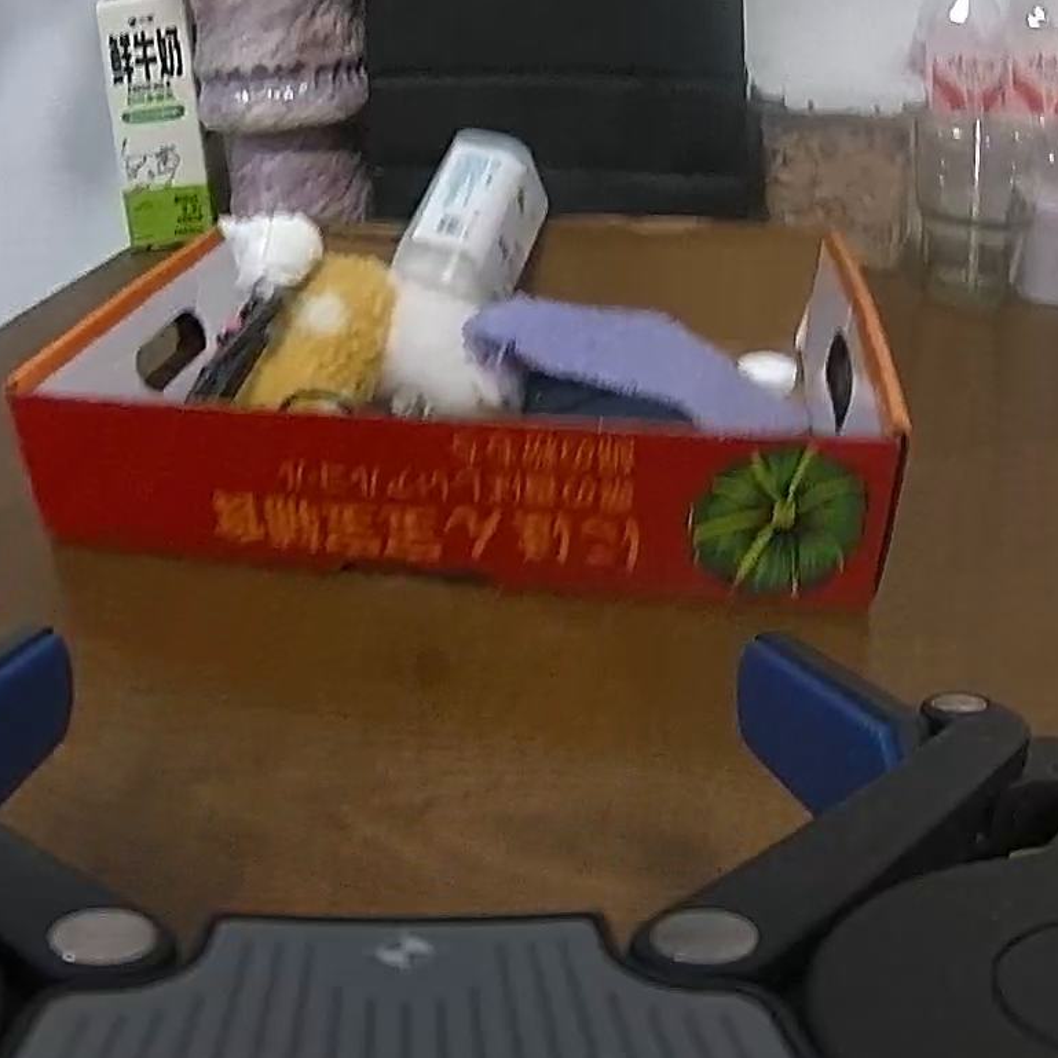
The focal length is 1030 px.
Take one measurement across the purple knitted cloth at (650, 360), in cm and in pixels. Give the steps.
True size ≈ 14.9 cm
Edges: (489, 306), (805, 412)
Size in the image = √((805 − 489)² + (412 − 306)²) = 333 px
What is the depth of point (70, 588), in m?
0.380
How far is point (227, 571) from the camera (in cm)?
38.2
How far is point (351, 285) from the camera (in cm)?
44.4
